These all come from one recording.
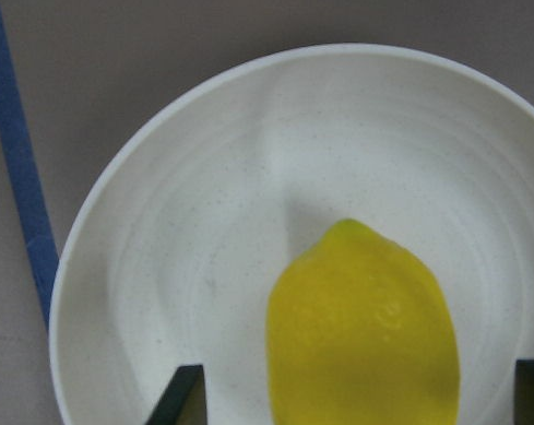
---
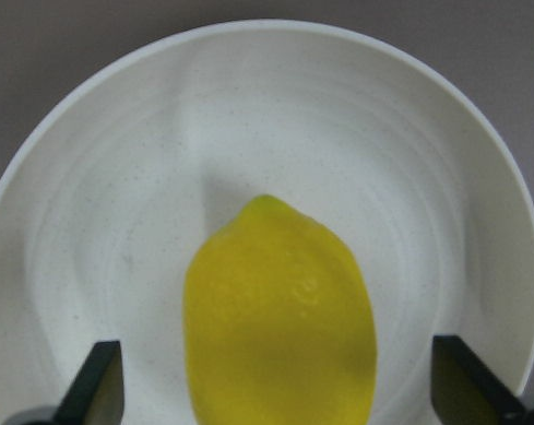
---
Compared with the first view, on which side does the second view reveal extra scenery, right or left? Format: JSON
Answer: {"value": "right"}
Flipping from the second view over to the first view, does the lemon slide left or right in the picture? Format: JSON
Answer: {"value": "right"}
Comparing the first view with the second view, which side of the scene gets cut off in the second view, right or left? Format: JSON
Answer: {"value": "left"}
